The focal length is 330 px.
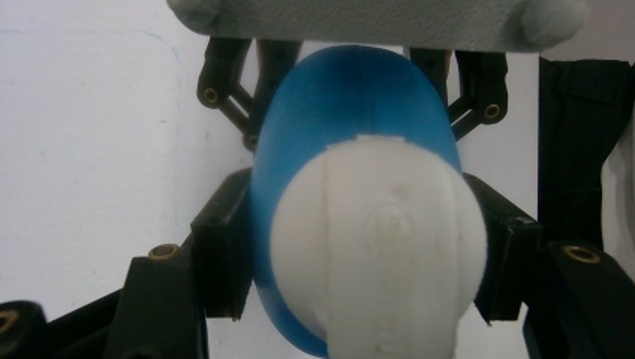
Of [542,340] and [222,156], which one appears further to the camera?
[222,156]

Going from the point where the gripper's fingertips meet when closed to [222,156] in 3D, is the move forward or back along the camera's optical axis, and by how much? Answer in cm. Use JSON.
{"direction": "forward", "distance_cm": 15.7}

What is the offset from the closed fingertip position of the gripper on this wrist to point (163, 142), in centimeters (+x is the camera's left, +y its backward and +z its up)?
(13.8, -15.7, 3.8)

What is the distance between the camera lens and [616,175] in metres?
0.342

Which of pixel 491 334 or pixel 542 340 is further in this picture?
pixel 491 334

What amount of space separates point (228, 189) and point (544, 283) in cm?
7.8

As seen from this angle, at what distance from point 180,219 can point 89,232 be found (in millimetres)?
78

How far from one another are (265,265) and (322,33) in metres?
0.057

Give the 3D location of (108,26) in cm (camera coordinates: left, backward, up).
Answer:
(17.7, -27.2, 13.0)

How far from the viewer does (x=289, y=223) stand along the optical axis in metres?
0.063

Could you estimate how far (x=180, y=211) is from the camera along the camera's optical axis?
27.0 cm

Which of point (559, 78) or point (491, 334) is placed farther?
point (559, 78)

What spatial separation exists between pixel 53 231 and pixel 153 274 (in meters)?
0.280

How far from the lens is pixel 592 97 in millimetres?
354

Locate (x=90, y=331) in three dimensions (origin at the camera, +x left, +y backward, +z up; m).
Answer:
(0.046, -0.065, -0.030)

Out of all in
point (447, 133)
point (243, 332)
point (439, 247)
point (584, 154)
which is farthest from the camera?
point (584, 154)

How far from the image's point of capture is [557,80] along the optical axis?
0.373 metres

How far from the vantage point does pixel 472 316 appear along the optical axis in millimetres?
268

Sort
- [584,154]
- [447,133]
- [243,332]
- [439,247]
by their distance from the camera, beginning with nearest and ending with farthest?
1. [439,247]
2. [447,133]
3. [243,332]
4. [584,154]

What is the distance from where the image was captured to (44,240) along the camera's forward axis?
270mm

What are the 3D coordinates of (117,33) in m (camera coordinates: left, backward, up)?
(0.169, -0.272, 0.124)

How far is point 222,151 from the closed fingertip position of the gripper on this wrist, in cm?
18.3

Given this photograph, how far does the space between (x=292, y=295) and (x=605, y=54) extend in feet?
3.510

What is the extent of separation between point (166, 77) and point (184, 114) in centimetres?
3.5

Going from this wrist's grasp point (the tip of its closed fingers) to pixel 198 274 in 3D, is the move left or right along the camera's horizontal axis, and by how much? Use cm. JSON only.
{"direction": "left", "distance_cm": 3.6}

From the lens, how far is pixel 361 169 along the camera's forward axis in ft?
0.197

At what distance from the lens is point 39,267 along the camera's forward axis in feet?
0.885
